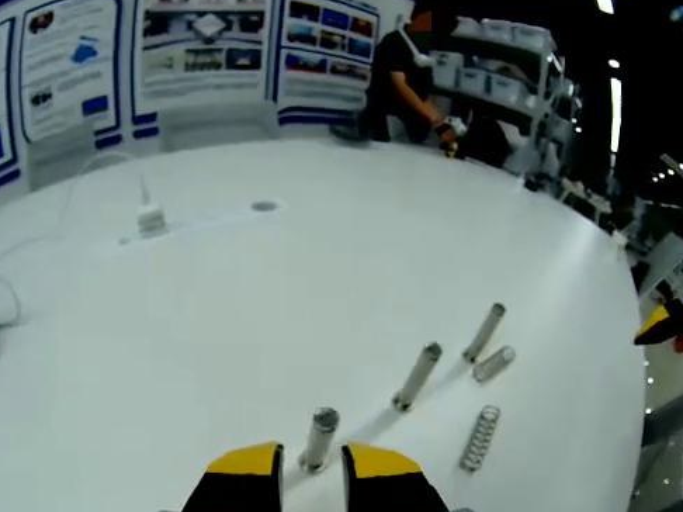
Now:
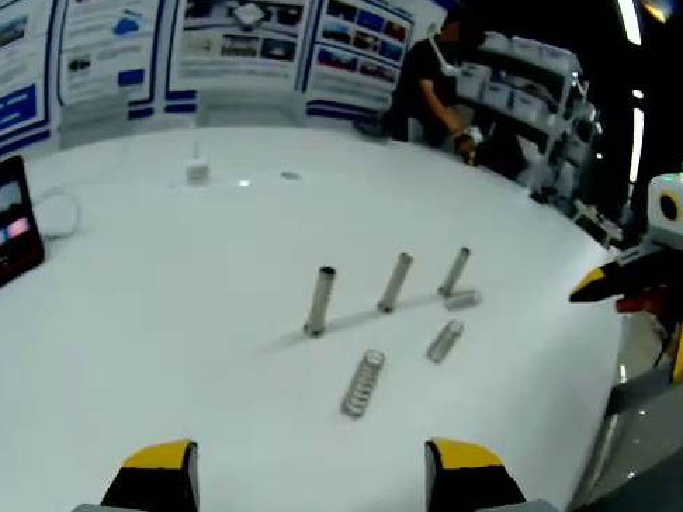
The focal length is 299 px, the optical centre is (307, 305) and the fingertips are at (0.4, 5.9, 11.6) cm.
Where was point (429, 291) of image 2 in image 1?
[451, 363]
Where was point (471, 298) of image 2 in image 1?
[503, 358]
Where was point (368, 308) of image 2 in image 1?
[380, 408]
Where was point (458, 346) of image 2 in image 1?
[496, 433]
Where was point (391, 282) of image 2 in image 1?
[411, 378]
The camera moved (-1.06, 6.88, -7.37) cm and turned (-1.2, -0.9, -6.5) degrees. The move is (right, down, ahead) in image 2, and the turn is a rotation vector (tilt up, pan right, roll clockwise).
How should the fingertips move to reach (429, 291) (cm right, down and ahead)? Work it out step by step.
Match in image 1: (451, 363)
Lens distortion: too large to triangulate
Depth by eye ≈ 30.3 cm
Right of the camera ≈ 13.2 cm
Down from the camera ≈ -1.4 cm
From the fingertips = (right, down, depth) − fingertips = (13.2, -1.4, 30.3) − (0.4, 5.9, 11.6) = (12.8, -7.3, 18.7) cm
Between the fingers? no
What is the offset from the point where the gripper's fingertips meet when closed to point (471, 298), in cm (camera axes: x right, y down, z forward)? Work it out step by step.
Match in image 1: (503, 358)
Lens distortion: too large to triangulate
Depth by eye ≈ 29.5 cm
Right of the camera ≈ 18.2 cm
Down from the camera ≈ -0.7 cm
From the fingertips = (right, down, depth) − fingertips = (18.2, -0.7, 29.5) − (0.4, 5.9, 11.6) = (17.8, -6.6, 17.9) cm
Between the fingers? no
